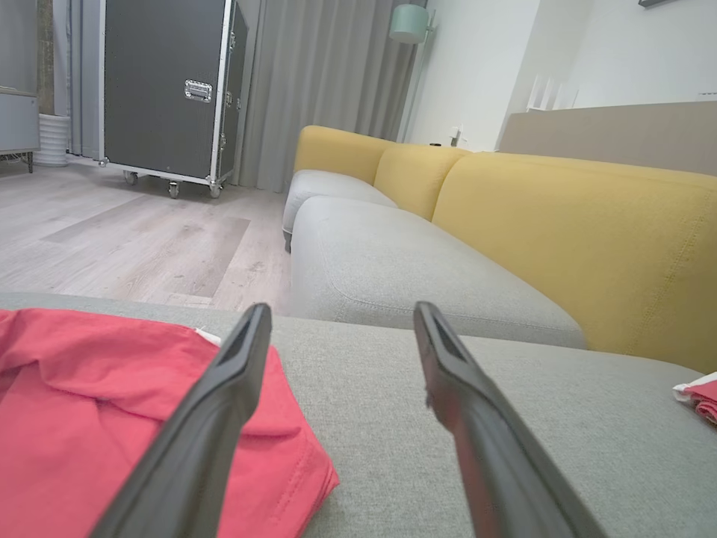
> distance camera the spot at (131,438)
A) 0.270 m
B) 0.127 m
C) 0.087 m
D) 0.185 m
D)
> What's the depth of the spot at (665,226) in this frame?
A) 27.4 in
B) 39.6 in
A)
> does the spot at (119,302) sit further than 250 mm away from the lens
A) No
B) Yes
B)
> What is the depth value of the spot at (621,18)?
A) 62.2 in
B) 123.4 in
A)
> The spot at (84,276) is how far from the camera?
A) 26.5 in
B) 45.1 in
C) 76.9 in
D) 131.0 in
B)
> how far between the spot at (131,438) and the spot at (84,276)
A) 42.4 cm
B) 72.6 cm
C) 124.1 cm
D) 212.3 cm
C)
